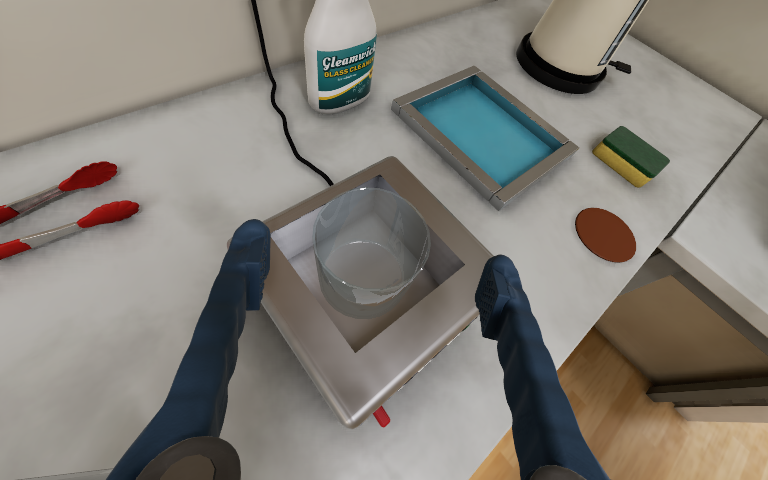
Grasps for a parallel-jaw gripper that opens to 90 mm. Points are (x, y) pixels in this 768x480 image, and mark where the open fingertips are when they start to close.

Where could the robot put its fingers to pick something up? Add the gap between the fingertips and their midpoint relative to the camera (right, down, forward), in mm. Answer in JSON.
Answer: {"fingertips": [[546, 153], [573, 162]], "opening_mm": 46, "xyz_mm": [285, -133, 508]}

